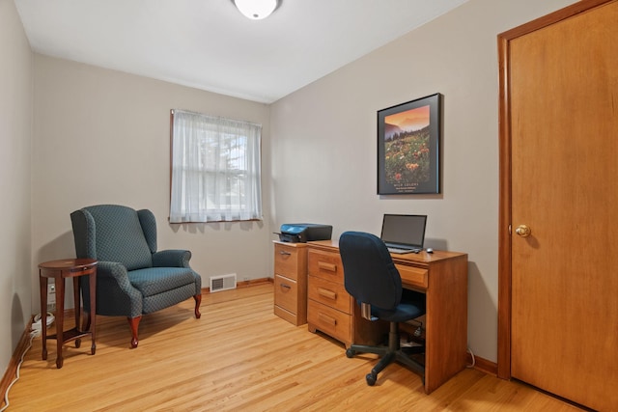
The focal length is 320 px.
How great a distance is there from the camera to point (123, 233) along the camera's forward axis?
296 centimetres

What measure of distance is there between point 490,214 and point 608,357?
917 millimetres

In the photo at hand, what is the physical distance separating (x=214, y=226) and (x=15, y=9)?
255cm

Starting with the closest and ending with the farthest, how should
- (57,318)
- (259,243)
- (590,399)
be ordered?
(590,399) < (57,318) < (259,243)

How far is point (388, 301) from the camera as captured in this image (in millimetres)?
1863

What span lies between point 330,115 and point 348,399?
8.63ft

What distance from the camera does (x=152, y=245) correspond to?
10.5ft

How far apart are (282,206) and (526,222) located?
2.85 meters

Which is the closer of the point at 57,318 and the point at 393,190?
the point at 57,318

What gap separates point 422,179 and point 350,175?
0.85 metres

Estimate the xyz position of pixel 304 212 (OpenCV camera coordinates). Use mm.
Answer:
(-52, 81, 3816)

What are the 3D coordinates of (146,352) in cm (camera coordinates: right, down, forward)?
(-120, 108, 234)

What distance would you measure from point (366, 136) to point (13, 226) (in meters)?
2.81

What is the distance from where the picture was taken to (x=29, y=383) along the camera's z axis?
191 centimetres

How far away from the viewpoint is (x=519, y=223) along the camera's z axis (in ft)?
6.35

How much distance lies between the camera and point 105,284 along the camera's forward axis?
8.15 ft

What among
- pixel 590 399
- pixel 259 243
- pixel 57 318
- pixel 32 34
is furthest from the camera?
pixel 259 243

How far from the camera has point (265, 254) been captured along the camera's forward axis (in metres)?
4.41

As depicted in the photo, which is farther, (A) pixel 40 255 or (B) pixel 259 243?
(B) pixel 259 243

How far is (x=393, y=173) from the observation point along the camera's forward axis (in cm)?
270

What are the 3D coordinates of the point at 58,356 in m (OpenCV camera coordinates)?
(-1.65, 0.99, 2.09)

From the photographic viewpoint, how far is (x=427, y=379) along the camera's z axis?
1.84 m

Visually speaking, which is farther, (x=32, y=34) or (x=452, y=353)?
(x=32, y=34)
